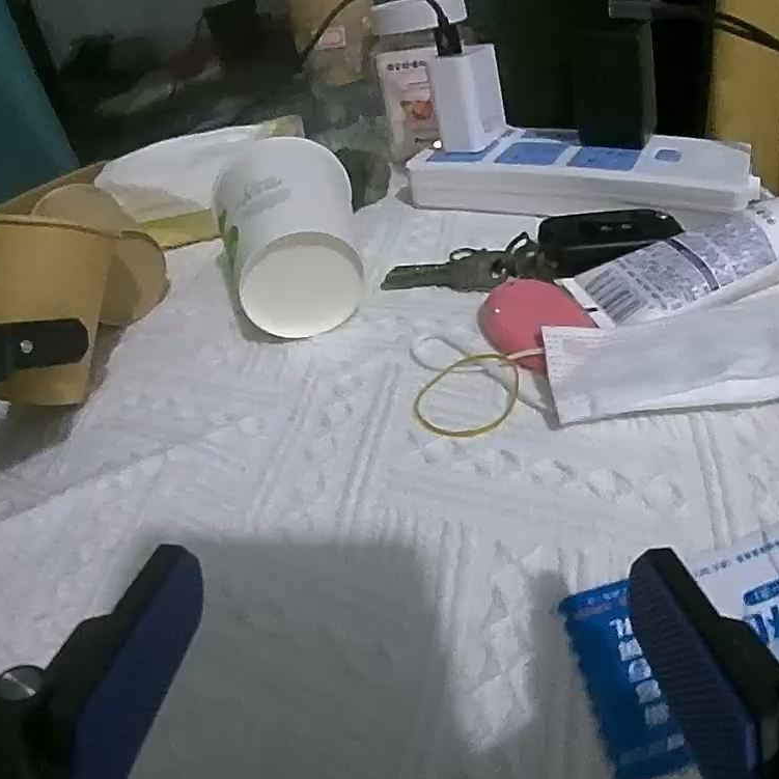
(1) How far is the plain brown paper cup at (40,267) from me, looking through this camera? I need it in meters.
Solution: 0.239 m
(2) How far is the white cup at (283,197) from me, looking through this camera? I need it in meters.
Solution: 0.261 m
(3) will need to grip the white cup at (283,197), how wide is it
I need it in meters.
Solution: 0.056 m
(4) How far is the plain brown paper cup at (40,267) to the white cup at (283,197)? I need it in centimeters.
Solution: 11.1 cm
